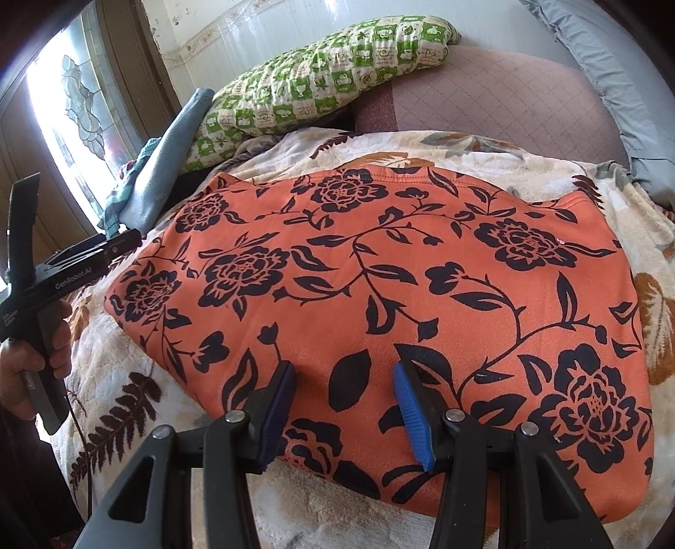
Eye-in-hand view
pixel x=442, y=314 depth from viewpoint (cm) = 13
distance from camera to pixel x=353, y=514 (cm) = 9
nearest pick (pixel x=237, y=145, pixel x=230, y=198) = pixel x=230, y=198
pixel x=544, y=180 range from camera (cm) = 22
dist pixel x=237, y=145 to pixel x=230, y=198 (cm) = 25
